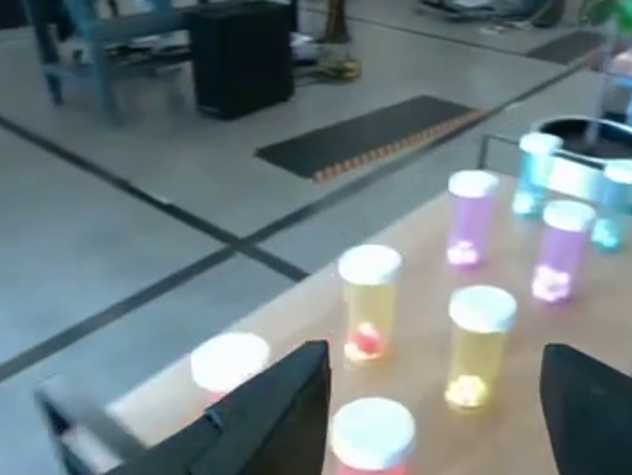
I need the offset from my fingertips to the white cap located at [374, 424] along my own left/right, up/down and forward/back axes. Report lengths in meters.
Looks like 0.017 metres to the left, 0.061 metres down and 0.071 metres forward.
